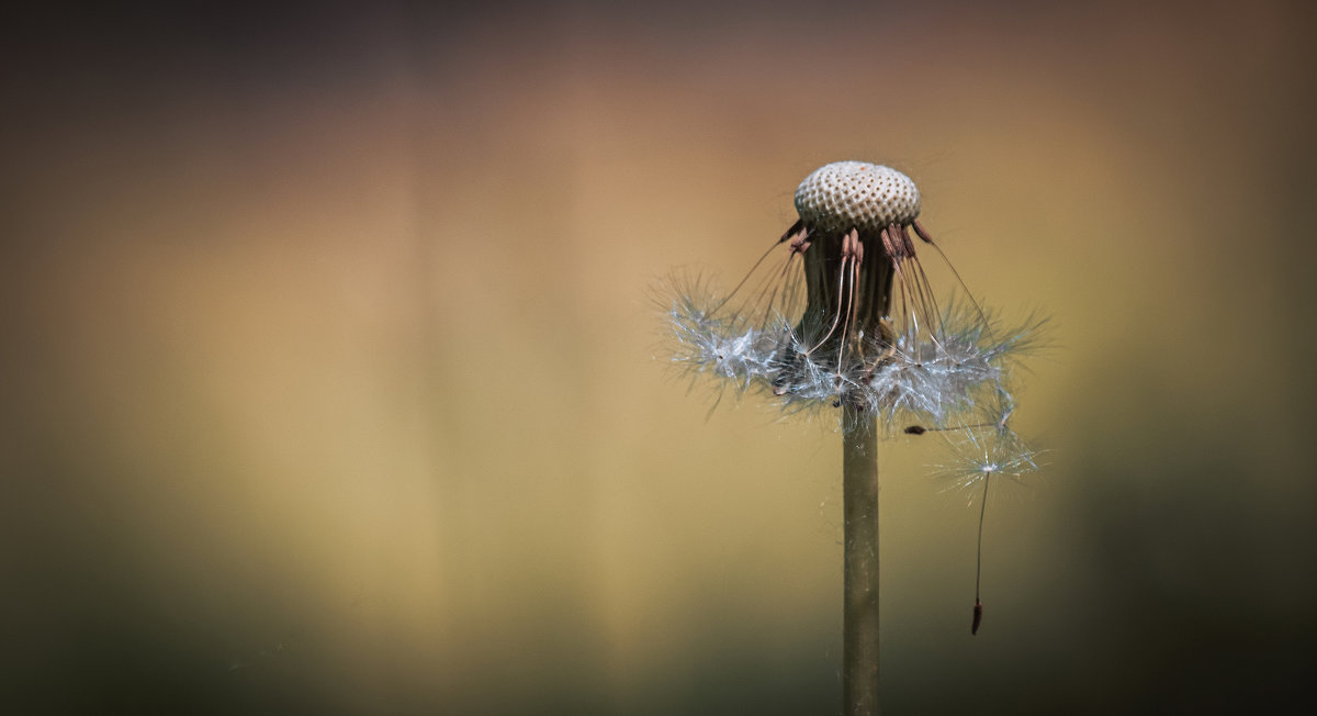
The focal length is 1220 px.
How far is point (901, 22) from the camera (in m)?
0.119
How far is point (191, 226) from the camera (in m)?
0.116
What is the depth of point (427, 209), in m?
0.120
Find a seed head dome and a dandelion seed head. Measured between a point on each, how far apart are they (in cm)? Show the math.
Seed head dome: pixel (856, 198), depth ~ 8.7 cm
Dandelion seed head: pixel (847, 314), depth ~ 9.2 cm
Gap in the image plane ~ 0.8 cm
Depth gap = 9.2 - 8.7 = 0.5 cm
Distance = sqrt(gap in the image plane**2 + depth gap**2) = sqrt(0.8**2 + 0.5**2) = 0.9 cm
